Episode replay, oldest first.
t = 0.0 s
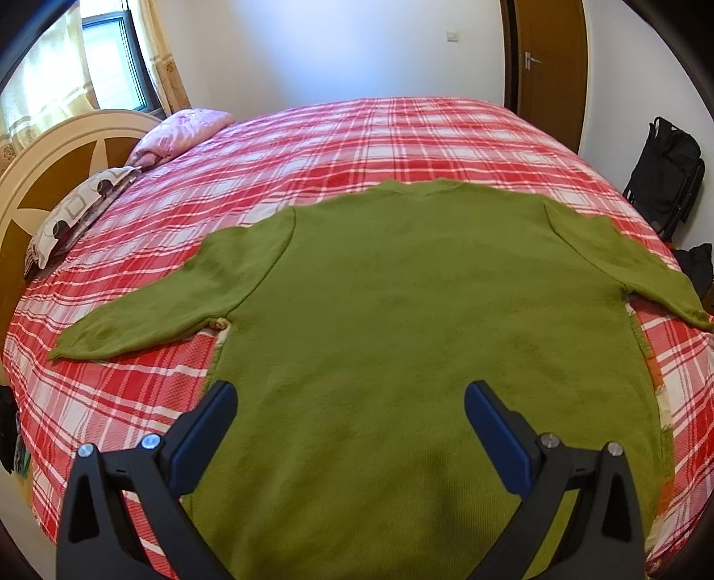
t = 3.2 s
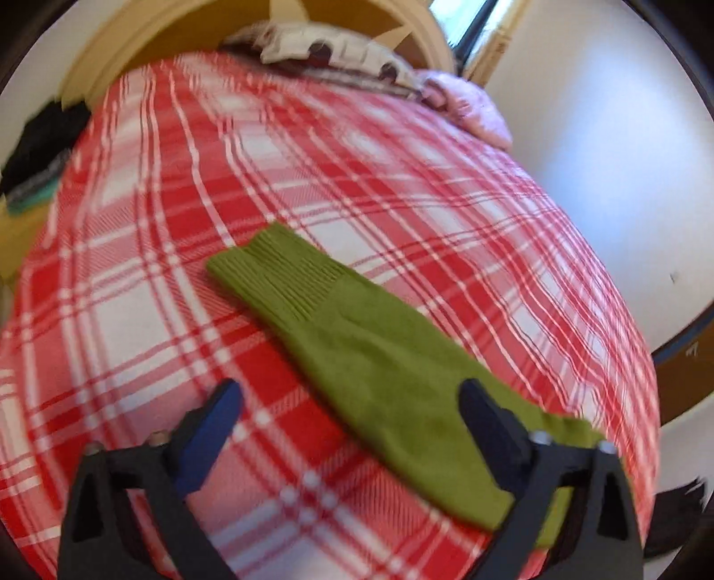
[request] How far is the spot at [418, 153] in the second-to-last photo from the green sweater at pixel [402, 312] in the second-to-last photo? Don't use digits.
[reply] fourteen inches
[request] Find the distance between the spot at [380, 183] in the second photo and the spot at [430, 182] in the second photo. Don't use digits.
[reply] four inches
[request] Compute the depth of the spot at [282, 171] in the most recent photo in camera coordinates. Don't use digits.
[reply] nine inches
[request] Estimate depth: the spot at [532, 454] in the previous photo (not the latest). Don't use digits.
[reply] two inches
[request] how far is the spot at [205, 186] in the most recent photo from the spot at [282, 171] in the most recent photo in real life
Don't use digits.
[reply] three inches
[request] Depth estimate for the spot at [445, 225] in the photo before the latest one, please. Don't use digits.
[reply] eleven inches
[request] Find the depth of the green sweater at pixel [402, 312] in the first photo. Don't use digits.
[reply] eight inches
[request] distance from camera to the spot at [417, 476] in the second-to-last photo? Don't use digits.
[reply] five inches
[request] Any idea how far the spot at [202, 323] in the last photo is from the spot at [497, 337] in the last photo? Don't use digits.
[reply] nine inches
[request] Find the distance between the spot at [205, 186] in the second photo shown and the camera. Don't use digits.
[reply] seven inches
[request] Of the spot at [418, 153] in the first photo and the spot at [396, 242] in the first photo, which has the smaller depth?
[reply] the spot at [396, 242] in the first photo
